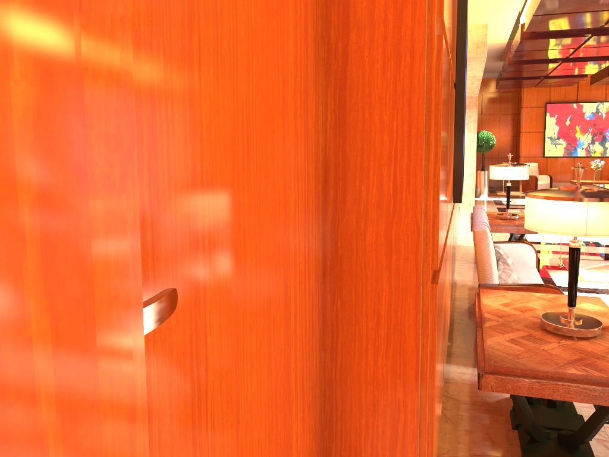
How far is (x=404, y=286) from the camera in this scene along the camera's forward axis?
1.69 metres

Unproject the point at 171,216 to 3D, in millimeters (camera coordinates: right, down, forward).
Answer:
(-214, 15, 848)

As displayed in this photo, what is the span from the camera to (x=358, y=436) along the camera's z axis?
1.79m

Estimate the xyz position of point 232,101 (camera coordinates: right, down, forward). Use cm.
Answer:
(-14, -21, 105)

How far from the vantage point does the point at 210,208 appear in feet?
3.21

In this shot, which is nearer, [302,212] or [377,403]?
[302,212]

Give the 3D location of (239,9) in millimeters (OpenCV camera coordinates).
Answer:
(-132, -404, 1078)

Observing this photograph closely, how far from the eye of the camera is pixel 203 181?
95 centimetres

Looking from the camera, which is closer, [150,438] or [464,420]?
[150,438]

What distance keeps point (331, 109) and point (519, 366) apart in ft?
4.32

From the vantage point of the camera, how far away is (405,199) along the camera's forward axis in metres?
1.66

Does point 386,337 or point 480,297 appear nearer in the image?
point 386,337

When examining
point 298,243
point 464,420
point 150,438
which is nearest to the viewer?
point 150,438

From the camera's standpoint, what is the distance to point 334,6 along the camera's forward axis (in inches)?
65.2

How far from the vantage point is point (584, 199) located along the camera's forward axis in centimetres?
226

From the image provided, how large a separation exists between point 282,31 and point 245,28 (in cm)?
23

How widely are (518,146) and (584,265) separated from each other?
45.0 feet

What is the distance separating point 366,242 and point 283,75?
2.07ft

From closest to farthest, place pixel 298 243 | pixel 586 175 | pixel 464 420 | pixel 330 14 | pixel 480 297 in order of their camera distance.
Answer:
pixel 298 243
pixel 330 14
pixel 464 420
pixel 480 297
pixel 586 175

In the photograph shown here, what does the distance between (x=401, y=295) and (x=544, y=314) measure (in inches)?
51.4

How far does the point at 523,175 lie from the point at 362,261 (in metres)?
5.14

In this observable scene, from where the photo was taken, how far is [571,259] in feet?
8.19

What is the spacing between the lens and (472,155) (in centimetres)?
1328
